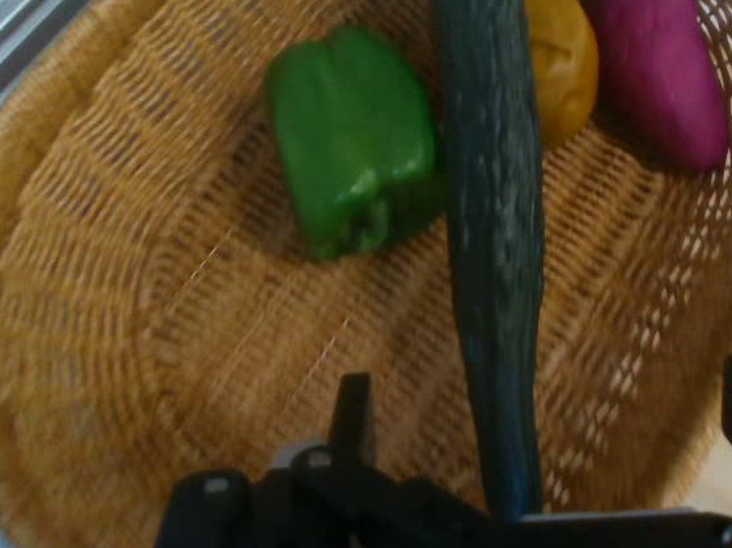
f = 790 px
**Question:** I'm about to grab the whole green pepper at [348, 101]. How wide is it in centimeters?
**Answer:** 5.7

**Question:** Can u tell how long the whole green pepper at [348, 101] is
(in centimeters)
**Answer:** 8.4

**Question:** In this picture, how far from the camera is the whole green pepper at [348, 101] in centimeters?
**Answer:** 29.1

